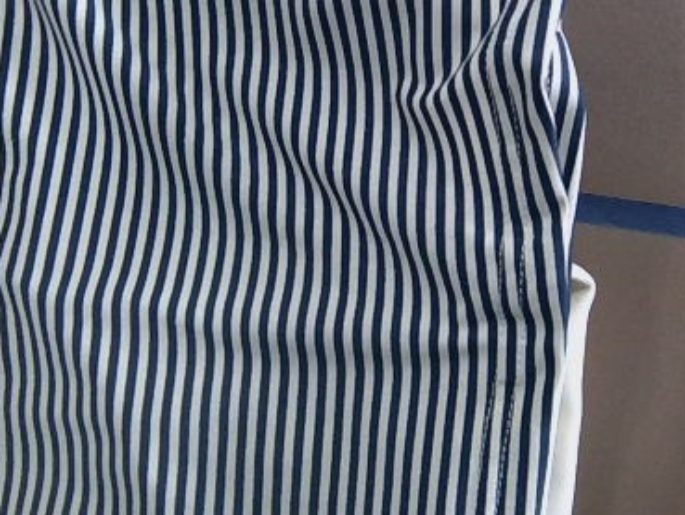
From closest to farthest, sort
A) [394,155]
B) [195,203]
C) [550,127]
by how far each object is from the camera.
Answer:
[550,127], [394,155], [195,203]

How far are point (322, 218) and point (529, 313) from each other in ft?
0.245

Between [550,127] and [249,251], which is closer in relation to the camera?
[550,127]

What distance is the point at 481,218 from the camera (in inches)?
10.39

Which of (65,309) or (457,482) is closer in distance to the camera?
(457,482)

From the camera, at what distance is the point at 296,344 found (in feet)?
0.935

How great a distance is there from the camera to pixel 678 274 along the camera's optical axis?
0.270m

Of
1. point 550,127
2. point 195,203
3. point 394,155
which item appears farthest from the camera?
point 195,203

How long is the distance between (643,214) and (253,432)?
0.146 meters

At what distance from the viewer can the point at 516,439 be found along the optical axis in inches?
10.52

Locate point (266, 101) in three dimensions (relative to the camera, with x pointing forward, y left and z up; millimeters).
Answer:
(289, 25, 52)

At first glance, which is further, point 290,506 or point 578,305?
point 290,506

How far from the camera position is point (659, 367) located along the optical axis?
0.271 metres

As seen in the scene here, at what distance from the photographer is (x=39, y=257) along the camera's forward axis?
0.300 m

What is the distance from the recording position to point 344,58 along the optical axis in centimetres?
28.2

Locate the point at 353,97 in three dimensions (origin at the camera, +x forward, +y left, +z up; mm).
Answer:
(281, -4, 52)

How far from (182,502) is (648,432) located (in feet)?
0.505

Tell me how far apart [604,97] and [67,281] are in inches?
7.43

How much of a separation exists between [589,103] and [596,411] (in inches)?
3.98

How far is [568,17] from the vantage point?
0.906 ft

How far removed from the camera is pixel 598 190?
27.4 centimetres

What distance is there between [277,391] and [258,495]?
34mm

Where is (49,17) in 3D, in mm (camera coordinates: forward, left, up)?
(303, 100, 82)
